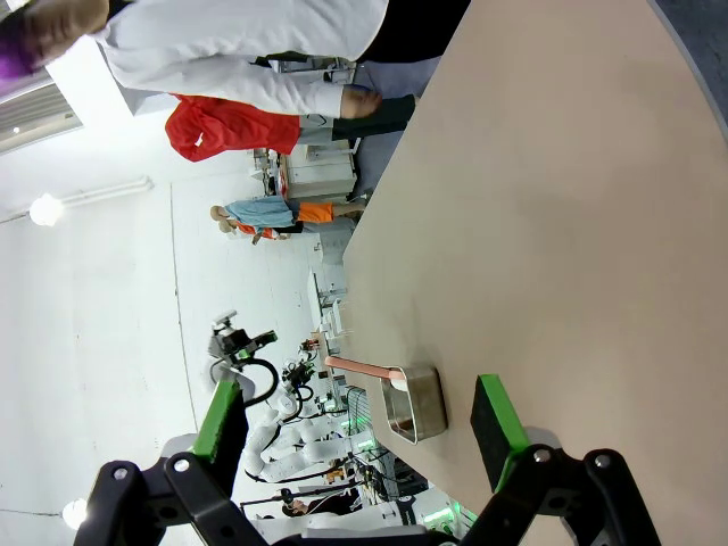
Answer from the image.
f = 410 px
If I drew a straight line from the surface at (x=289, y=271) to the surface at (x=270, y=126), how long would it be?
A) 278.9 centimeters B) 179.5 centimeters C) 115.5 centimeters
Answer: A
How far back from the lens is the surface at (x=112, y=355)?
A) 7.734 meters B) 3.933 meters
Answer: B
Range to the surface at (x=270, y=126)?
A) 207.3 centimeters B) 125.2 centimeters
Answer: A
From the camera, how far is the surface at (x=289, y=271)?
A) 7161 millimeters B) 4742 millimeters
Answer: B
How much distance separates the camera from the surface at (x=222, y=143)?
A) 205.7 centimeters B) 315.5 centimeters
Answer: A
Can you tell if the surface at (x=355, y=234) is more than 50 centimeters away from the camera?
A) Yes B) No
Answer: A
